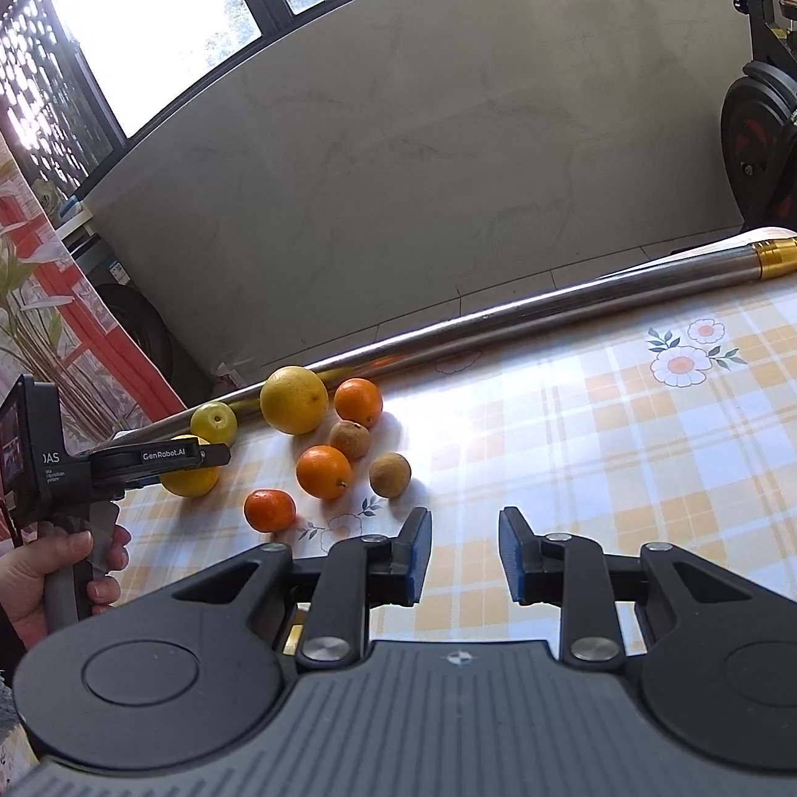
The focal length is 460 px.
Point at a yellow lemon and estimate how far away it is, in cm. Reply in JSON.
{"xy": [294, 402], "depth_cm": 33.6}
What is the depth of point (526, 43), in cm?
89.5
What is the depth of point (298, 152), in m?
1.114
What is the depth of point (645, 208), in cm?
119.3
